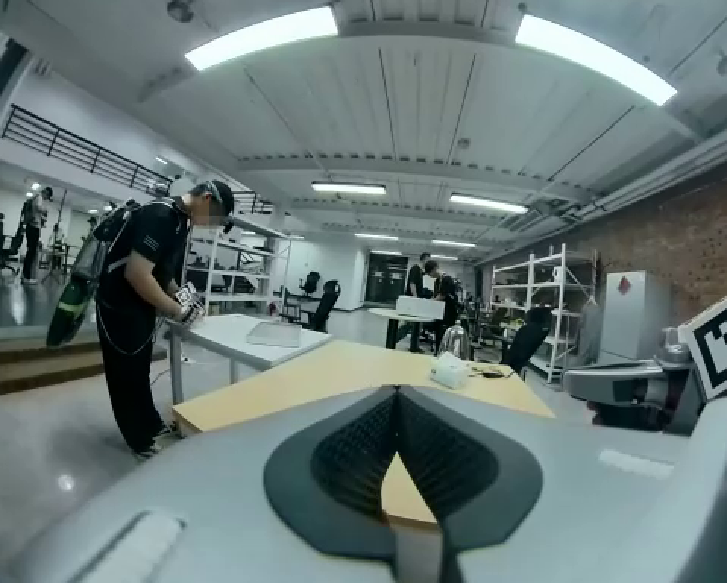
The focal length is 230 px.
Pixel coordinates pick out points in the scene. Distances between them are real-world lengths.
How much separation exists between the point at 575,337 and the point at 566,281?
34.78 inches

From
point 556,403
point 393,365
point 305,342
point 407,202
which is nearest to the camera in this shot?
point 393,365

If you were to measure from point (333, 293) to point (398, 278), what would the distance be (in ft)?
10.479

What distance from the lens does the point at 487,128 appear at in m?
1.856

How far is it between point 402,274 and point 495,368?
4712mm

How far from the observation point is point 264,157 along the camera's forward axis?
3.225 metres

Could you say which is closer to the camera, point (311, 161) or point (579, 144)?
point (579, 144)

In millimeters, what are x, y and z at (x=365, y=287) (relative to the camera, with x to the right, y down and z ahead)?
(35, -96, 5807)

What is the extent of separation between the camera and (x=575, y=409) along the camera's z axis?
179.8 centimetres

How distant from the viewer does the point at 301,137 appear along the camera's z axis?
102.83 inches

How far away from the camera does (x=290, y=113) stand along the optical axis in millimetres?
2144

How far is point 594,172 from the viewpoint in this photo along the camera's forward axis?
185.8cm

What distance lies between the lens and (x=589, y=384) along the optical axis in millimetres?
135

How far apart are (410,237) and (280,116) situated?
3.671m

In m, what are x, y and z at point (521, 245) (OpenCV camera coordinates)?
(3.524, -1.022, 4.359)

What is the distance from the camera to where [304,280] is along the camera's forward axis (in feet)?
18.808

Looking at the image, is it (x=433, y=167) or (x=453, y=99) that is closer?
(x=453, y=99)

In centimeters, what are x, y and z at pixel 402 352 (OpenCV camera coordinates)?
(21.4, 34.3, 123.5)

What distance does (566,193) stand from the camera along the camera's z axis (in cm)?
236.1

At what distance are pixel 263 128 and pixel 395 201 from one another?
2.793 metres

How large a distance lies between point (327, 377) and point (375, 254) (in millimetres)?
5109

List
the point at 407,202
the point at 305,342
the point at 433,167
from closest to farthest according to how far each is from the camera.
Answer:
the point at 305,342 < the point at 433,167 < the point at 407,202

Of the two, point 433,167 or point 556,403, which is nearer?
point 556,403
